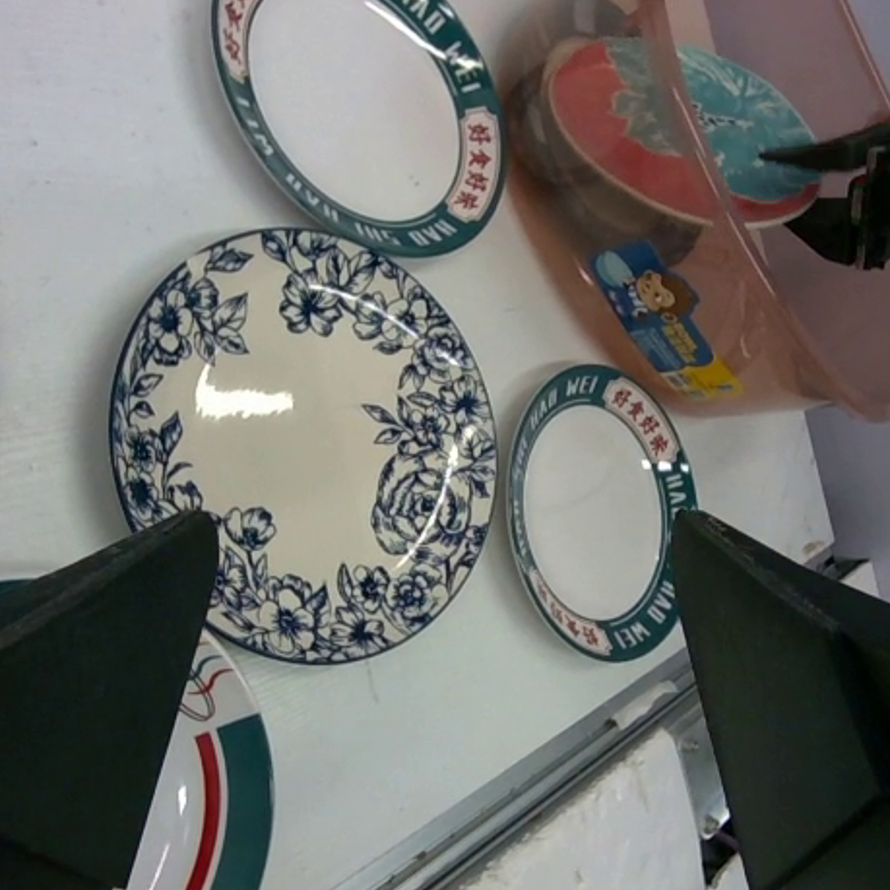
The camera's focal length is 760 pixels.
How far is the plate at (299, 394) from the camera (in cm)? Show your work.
Real size ≈ 21.4 cm
Edge pixels: (173, 273), (440, 613)
Apparent size = sqrt((440 - 173)^2 + (613 - 273)^2) = 432 px
Depth = focal length * real size / apparent size = 760 * 21.4 / 432 = 37.6 cm
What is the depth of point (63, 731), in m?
0.094
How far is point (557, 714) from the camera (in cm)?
47.6
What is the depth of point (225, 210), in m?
0.379
